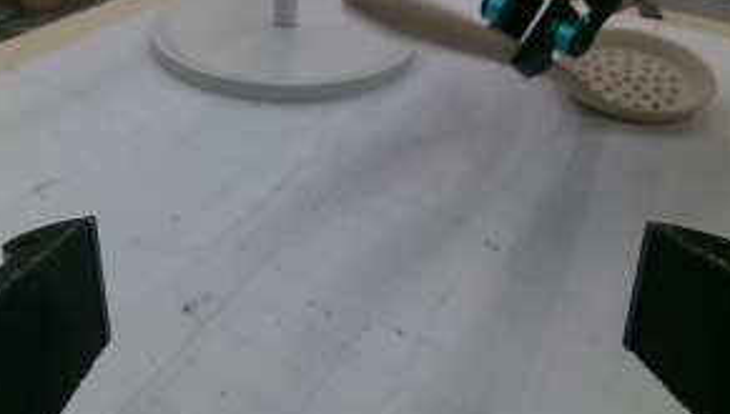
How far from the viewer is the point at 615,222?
0.303 m

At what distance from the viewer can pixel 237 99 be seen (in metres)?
0.359

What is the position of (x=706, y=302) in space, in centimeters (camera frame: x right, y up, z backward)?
(4.9, -1.4, -8.4)

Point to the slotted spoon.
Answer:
(583, 66)

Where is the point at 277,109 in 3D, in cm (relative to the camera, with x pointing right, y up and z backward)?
(-5.8, 6.4, -35.5)

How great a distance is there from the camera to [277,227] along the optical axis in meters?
0.269

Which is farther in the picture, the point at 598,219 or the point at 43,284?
the point at 598,219

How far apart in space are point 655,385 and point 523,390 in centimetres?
5.5

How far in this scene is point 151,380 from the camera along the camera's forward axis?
0.196 metres

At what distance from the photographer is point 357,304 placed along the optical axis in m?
0.237

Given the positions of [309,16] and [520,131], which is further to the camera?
[309,16]

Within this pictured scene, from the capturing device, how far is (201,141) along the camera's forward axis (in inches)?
12.52

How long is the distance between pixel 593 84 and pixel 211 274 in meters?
0.302

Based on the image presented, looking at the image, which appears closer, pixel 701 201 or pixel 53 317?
pixel 53 317

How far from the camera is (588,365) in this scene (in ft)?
0.748

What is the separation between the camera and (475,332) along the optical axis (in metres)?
0.234

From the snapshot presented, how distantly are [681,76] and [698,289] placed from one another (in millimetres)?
403

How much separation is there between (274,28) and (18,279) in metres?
0.389
